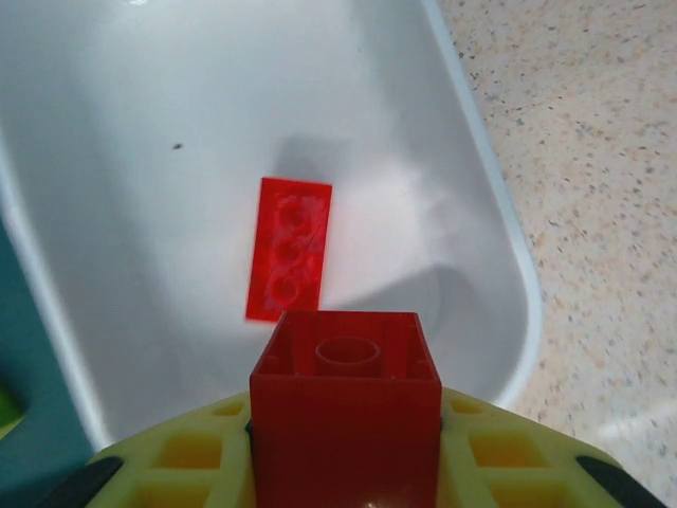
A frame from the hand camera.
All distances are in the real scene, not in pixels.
[request] What's the as-the-crow-flies distance from point x=307, y=350 to point x=348, y=389? Roughly is fine.
[reply] Approximately 28 mm.
[request] Range to point x=348, y=389? Roughly is fine.
[reply] Approximately 68 mm.
[request] Check whether point x=478, y=316 lies at a greater depth than point x=352, y=207. Reply YES or NO.
[reply] NO.
[request] Tell me which of point x=339, y=340 and point x=446, y=194 sits nearer to the lens.
[reply] Point x=339, y=340.
[request] Estimate depth: point x=307, y=350. Roughly is fine.
[reply] Approximately 95 mm.
